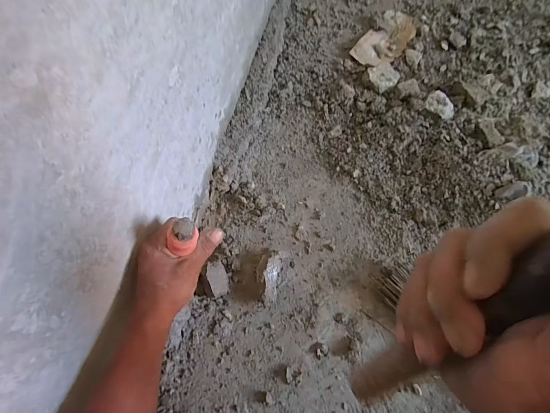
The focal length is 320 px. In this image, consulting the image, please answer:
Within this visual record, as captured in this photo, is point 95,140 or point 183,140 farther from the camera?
point 183,140

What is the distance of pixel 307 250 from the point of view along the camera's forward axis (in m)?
0.53

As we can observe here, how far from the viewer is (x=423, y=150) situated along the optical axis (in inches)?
21.80

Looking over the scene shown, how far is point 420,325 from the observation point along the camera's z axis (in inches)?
6.18

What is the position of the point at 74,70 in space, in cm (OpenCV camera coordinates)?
(-14.5, -9.8, 23.0)

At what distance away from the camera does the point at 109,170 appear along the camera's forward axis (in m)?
0.29

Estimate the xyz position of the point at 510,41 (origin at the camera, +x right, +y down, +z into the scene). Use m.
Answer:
(0.486, -0.341, 0.658)

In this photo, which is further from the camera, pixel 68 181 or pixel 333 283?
pixel 333 283

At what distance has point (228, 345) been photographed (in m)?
0.49

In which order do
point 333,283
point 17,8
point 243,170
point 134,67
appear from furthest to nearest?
1. point 243,170
2. point 333,283
3. point 134,67
4. point 17,8

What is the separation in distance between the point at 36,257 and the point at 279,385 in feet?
1.22

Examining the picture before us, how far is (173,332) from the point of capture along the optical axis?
48.2 centimetres

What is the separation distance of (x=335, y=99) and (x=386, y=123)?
10.8 centimetres

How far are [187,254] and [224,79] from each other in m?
0.30

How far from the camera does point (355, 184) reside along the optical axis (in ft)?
1.85

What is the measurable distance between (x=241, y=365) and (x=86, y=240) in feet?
1.02

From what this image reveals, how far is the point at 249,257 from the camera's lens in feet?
1.74

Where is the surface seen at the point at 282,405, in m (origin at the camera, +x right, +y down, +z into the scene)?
(0.011, 0.285, 0.457)

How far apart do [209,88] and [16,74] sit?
0.981 feet

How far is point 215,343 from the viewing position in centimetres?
48.9

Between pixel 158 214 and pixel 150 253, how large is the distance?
0.07 meters

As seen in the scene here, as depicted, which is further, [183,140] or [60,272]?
[183,140]

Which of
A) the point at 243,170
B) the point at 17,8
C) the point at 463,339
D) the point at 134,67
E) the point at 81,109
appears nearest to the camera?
the point at 463,339
